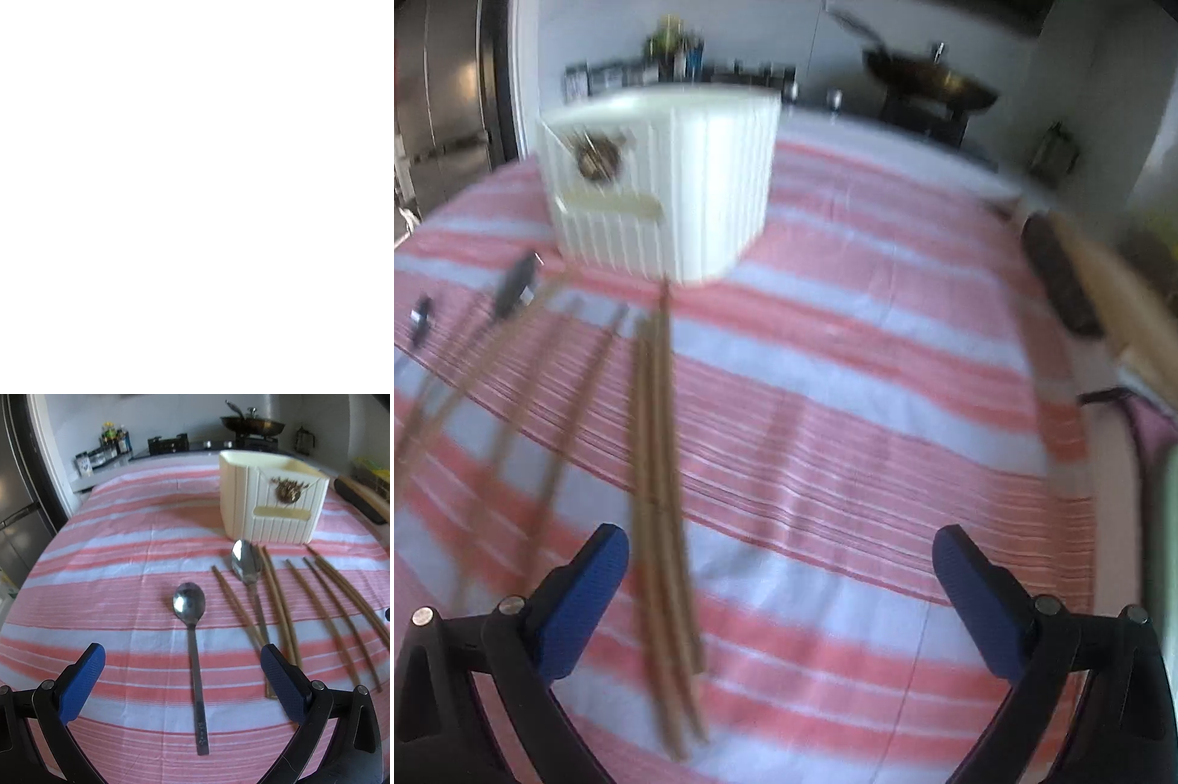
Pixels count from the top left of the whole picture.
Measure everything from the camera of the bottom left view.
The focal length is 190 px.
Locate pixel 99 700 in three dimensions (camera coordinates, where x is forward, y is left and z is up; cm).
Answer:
(14.2, 9.3, -11.2)

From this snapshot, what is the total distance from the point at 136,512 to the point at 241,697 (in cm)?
38.7

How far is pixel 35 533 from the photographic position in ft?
2.132

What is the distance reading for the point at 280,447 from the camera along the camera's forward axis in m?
0.802

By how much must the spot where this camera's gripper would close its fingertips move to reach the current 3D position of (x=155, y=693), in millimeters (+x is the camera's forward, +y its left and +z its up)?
(21, 25, -60)

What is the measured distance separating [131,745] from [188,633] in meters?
0.129

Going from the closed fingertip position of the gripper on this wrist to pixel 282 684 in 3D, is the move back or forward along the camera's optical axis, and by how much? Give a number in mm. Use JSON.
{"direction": "back", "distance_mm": 52}

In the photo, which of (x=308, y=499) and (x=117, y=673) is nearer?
(x=117, y=673)

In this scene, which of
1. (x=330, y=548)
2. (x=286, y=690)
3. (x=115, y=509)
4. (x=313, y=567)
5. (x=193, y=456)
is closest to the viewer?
(x=286, y=690)

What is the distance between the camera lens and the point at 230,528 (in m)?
0.270

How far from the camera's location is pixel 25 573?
870mm

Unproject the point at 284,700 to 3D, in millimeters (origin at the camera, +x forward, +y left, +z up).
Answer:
(72, -46, -54)

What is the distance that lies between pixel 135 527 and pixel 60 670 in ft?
0.898

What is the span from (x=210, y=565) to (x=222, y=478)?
151 millimetres

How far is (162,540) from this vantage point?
0.290 meters

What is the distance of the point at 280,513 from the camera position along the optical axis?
9.04 inches

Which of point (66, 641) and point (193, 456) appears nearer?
point (66, 641)

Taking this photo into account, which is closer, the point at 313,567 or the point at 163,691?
the point at 163,691

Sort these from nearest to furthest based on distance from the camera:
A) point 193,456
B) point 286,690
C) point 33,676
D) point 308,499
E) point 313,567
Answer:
point 286,690
point 33,676
point 308,499
point 313,567
point 193,456

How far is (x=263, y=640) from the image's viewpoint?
17.6cm

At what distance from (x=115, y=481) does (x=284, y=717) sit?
723 mm

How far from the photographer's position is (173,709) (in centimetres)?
14.0

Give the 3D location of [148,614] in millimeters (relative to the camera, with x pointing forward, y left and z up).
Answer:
(206, 54, -30)

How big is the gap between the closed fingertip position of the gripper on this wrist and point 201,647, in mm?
56

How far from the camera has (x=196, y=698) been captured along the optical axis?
14.7 cm

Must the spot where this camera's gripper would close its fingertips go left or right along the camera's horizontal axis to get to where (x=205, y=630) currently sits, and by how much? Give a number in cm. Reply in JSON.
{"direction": "right", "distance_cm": 2.1}

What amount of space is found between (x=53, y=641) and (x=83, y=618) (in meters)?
0.057
